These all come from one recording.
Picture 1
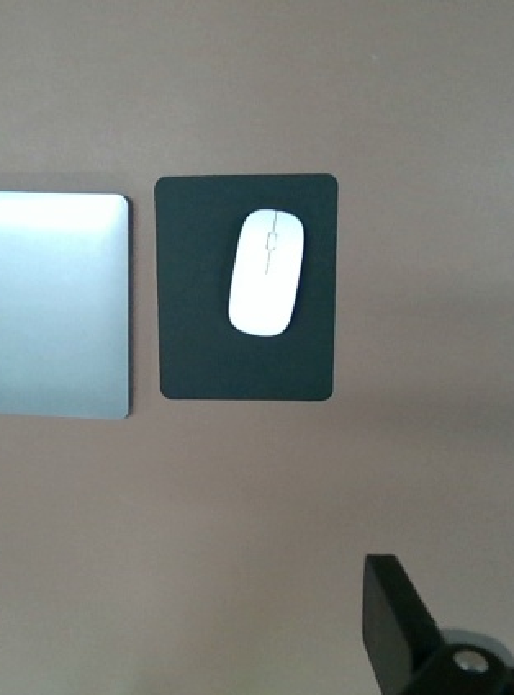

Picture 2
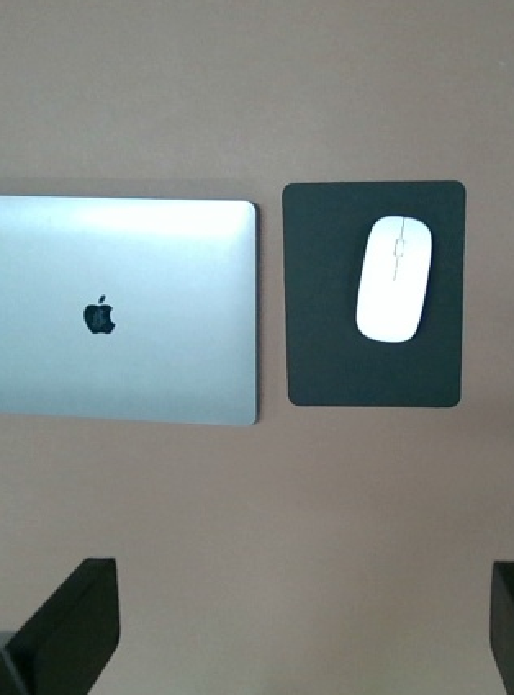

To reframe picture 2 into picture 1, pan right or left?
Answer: right
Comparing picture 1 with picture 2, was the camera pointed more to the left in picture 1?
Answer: no
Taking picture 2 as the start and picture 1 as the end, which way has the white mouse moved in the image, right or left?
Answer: left
